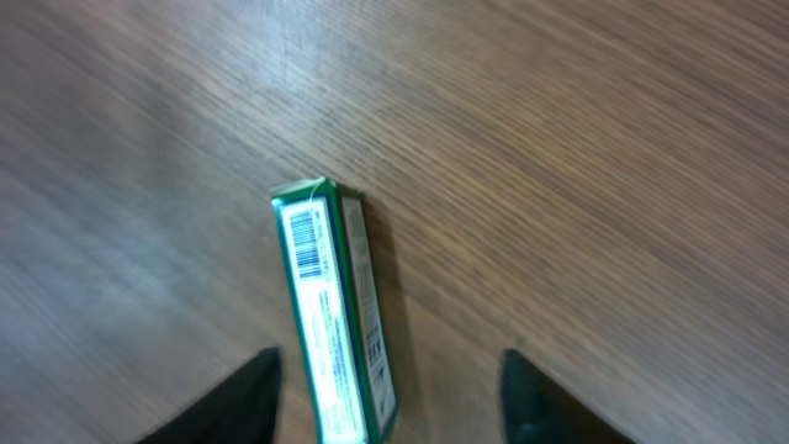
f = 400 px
Q: As seen by the hand camera, should the hand move up or down to line up on the green packet?
A: up
Q: distance camera the green packet
In inches, please. Round it.
A: 5
Q: Lateral offset, tool tip to the green packet in inches? Round it.
A: left by 1
